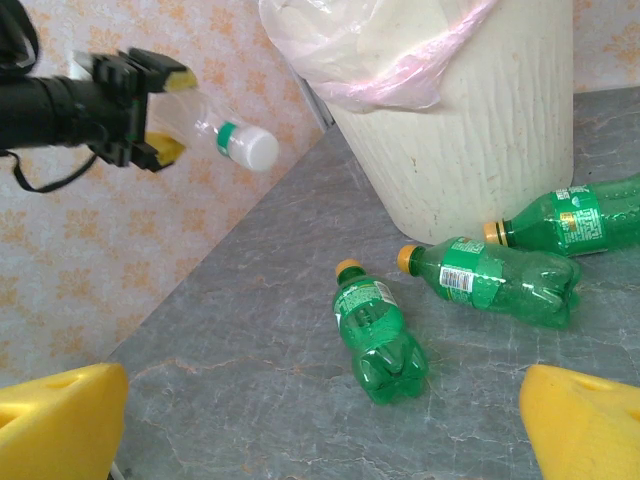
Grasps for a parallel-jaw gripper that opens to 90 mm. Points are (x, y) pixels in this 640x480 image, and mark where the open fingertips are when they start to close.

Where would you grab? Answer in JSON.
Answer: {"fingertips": [[333, 329], [404, 294]]}

